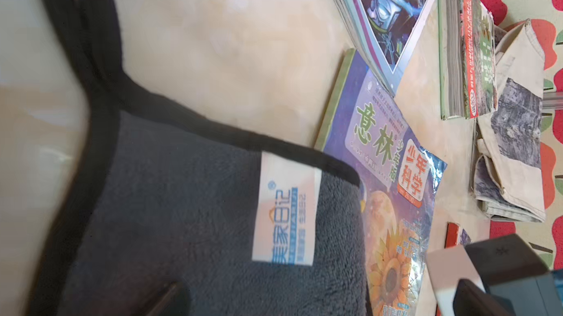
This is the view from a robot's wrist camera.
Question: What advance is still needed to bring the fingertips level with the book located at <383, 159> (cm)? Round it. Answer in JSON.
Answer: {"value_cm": 14}

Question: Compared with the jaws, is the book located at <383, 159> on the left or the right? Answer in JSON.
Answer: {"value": "right"}

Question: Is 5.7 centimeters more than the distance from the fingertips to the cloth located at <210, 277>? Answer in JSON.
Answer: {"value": true}

